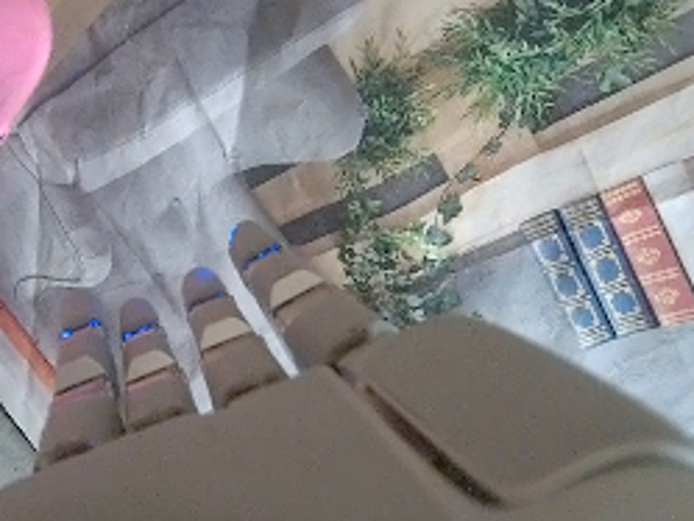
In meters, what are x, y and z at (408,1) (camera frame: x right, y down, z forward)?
(0.043, -0.203, 0.576)

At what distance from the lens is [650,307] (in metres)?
0.69

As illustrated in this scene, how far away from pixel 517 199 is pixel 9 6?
536 millimetres

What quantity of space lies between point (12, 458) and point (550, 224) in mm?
828

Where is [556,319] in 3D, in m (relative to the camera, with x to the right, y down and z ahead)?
(0.187, 0.053, 0.711)

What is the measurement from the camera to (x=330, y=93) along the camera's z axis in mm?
623

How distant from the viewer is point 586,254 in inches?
26.60

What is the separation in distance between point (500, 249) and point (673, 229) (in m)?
0.13

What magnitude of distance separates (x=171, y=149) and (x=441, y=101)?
27.9cm

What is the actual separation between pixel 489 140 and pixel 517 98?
38 mm

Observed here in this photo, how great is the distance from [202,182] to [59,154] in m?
0.18

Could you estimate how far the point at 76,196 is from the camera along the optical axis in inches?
28.08

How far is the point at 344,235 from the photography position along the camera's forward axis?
27.42 inches

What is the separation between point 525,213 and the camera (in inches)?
26.08

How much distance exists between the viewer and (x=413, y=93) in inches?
24.05

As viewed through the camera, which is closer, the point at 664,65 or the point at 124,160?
the point at 664,65

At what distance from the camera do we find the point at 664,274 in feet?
2.22

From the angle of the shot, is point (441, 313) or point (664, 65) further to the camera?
point (441, 313)

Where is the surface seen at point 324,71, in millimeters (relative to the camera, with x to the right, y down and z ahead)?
(-27, -165, 615)

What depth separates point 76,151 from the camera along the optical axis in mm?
683
